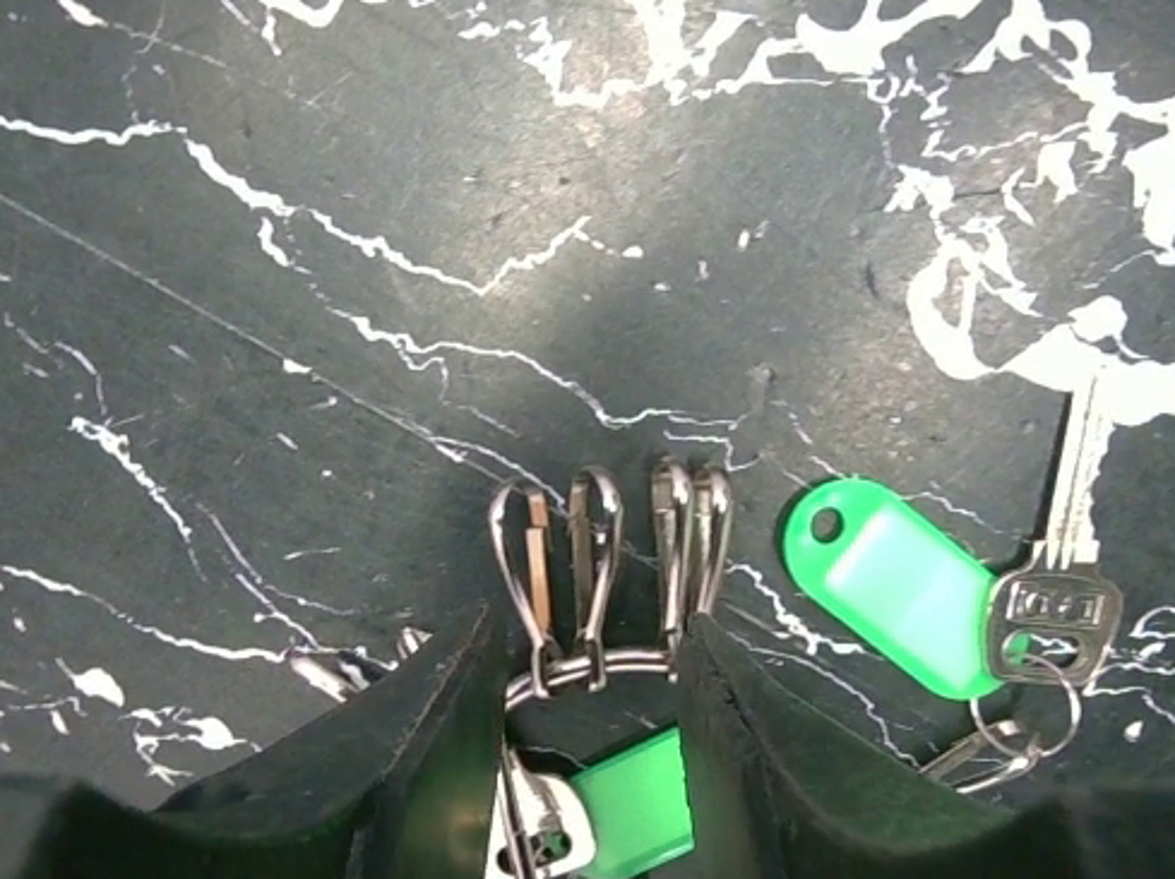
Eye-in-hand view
Does the green tag at (885, 572) measure less than 0.01 m from side to side?
A: Yes
B: No
-> B
Give the depth of the green tag at (885, 572) relative to the camera.
A: 0.096 m
B: 0.261 m
C: 0.158 m
-> C
From end to end, how long is the green tag at (885, 572)?
A: 0.041 m
B: 0.089 m
C: 0.061 m
-> A
Give me the range from the camera to the silver key at (1056, 599).
A: 0.077 m
B: 0.159 m
-> B
